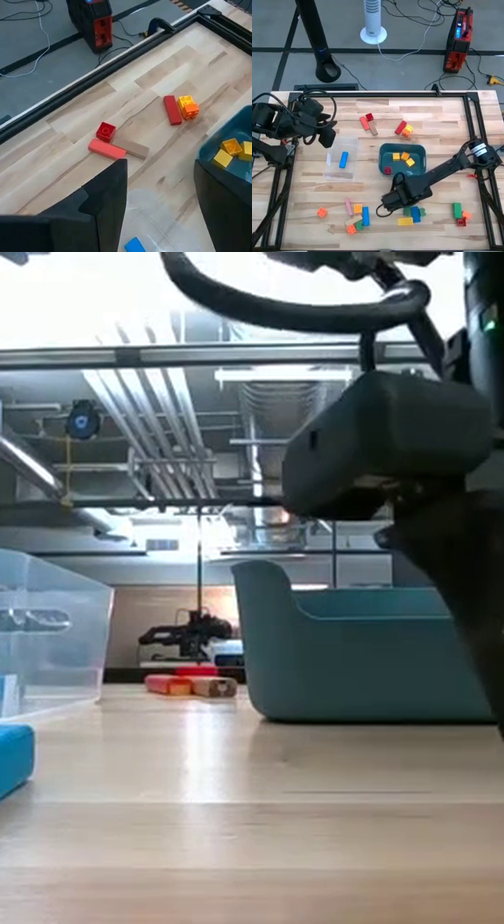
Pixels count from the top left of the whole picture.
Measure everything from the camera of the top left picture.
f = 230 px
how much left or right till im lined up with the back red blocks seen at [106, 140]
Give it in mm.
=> Left by 85 mm.
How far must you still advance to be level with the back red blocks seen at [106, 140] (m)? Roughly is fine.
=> Roughly 0.34 m.
